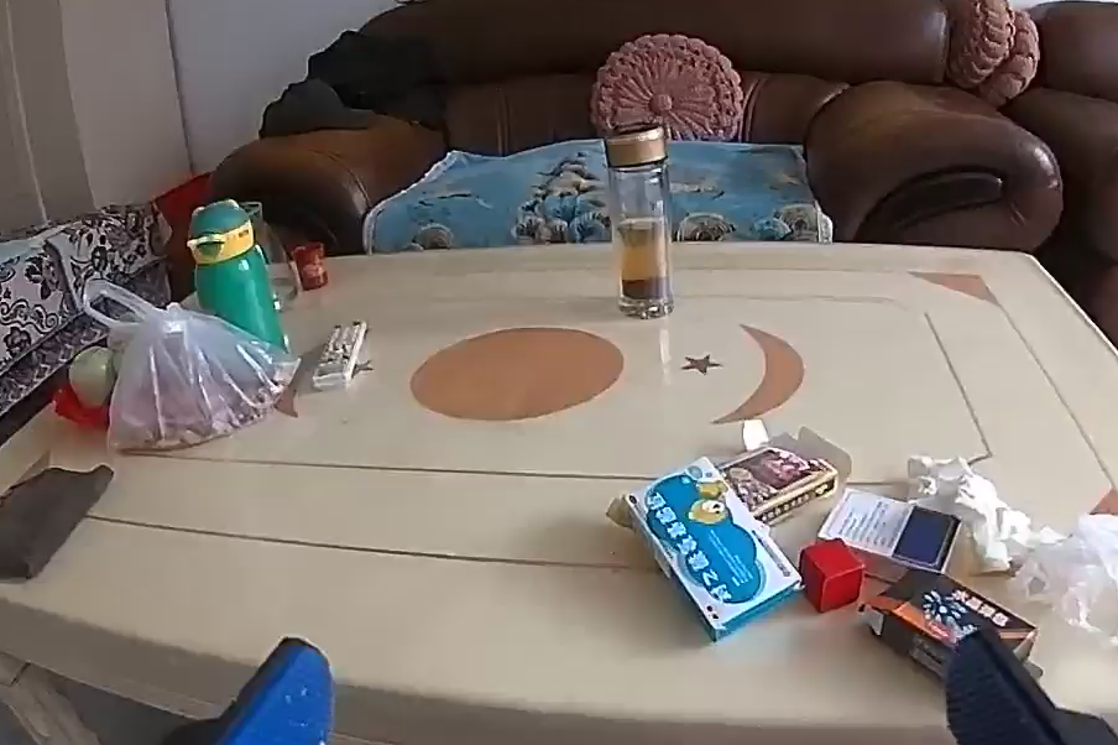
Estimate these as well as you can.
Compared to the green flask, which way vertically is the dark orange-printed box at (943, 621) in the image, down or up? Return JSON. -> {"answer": "down"}
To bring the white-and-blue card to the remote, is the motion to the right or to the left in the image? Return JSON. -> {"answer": "left"}
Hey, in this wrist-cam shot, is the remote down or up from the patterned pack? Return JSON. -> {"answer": "up"}
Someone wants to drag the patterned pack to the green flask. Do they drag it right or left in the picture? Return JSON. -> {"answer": "left"}
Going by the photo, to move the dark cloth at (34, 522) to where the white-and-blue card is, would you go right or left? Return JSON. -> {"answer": "right"}
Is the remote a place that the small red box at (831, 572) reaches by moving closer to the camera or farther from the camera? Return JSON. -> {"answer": "farther"}
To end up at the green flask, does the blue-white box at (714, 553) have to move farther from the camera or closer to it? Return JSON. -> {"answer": "farther"}
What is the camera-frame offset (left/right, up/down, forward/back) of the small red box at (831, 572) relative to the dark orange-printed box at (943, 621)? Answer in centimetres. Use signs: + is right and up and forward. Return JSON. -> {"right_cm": -5.5, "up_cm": 2.2, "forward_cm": 4.5}
